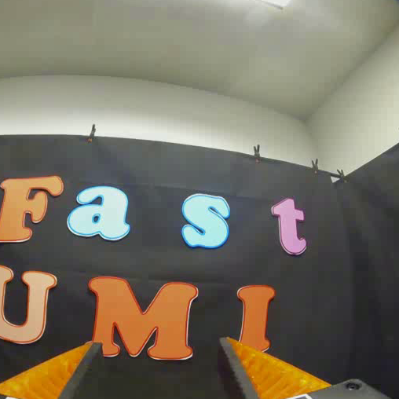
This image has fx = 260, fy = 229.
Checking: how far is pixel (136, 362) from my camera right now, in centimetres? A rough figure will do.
around 57cm
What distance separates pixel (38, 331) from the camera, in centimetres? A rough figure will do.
around 53cm
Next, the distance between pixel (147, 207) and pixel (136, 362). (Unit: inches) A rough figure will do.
around 23in
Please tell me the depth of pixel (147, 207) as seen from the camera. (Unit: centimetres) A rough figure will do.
around 87cm
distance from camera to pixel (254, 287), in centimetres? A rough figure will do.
around 79cm
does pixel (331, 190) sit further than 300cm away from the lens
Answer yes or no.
no
